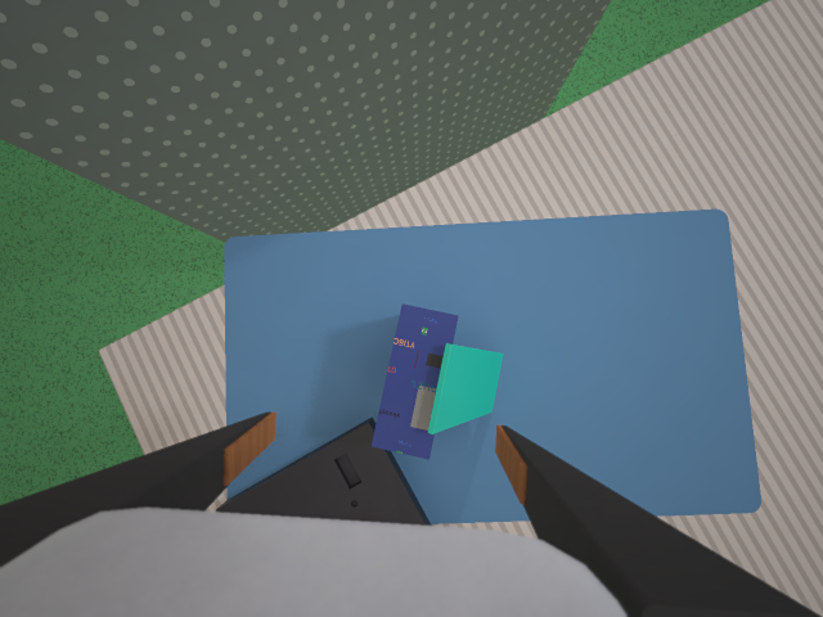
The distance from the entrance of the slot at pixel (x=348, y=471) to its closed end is 0.3 in.
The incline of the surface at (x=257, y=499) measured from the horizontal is 0°.
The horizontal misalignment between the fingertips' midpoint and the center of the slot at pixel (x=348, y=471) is 4.7 in.
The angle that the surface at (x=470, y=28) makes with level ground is 90°.
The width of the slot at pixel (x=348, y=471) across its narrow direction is 0.6 in.
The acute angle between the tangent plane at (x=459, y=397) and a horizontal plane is 63°.
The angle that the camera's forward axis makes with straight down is 4°.
